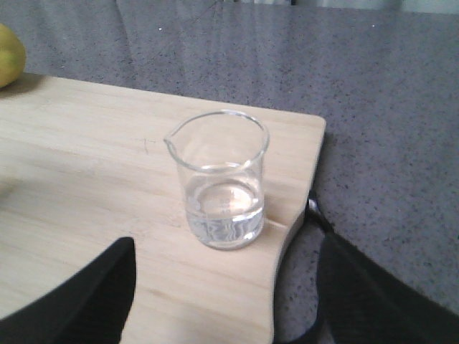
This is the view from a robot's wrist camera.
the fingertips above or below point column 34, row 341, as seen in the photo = Above
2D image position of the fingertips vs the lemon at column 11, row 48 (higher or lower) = Lower
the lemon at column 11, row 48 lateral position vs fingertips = Left by 19.6 centimetres
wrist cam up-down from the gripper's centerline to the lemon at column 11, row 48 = Up by 5.7 centimetres
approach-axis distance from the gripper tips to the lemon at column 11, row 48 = 24.0 centimetres
